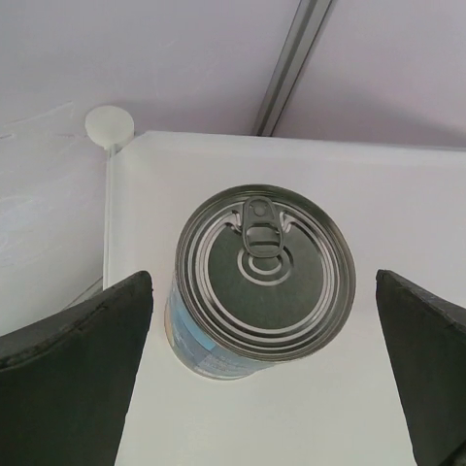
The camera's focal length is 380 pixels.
The can sits one centimetre from the gripper's fingertips.
